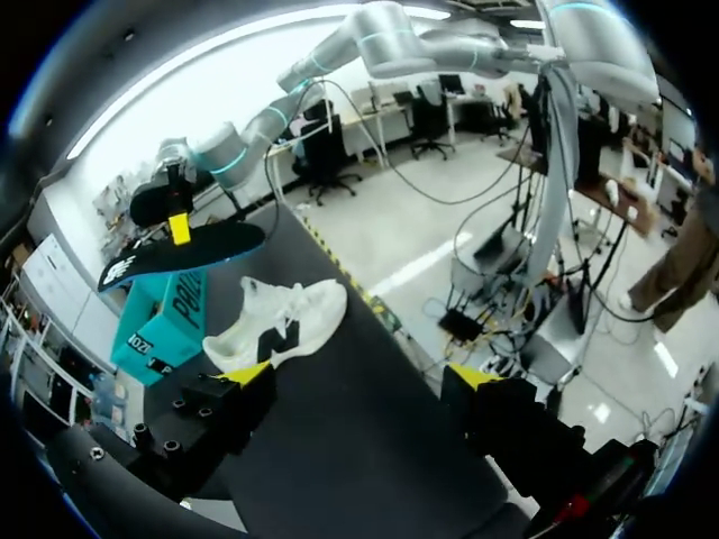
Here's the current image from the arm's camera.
Which is at less depth: the spot at [430, 149] or the spot at [188, 368]? Answer: spot at [188, 368]
Which is nearer to the camera, would you say: the spot at [357, 319] or the spot at [536, 276]? Answer: spot at [357, 319]
Let me know the depth of the spot at [354, 164]. In centimeters, please. Number only. Answer: 333
When you look at this photo, can you tell me which of the two, the spot at [416, 320] or the spot at [354, 220], is positioned farther away from the camera that took it? Answer: spot at [354, 220]
What distance is there between the spot at [188, 368] and the spot at [430, 149]? In centimeters, please. Number only. Answer: 380
